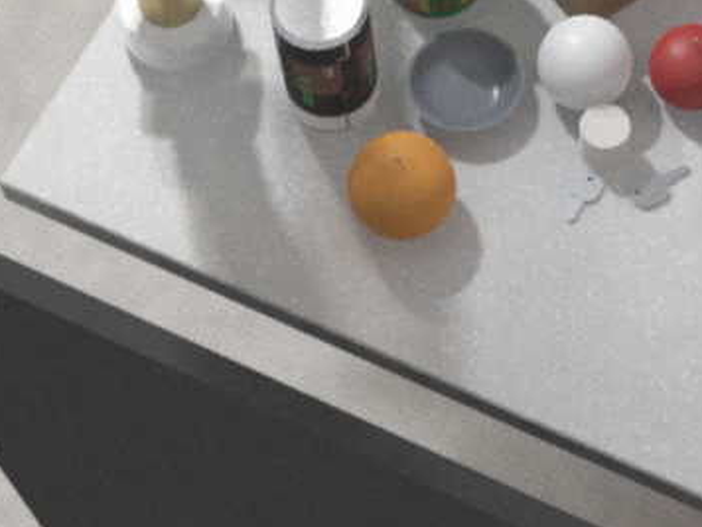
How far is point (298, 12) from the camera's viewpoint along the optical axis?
1.396 metres

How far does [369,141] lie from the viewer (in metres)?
1.433

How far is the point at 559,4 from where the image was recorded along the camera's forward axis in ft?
4.994

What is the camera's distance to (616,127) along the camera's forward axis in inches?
56.69

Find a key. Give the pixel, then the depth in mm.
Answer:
(651, 186), 1454 mm

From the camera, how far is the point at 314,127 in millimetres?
1491

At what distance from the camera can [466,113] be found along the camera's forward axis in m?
1.489

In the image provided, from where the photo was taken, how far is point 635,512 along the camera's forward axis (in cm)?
219.0

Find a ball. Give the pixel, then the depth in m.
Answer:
(584, 62), 1.432 m
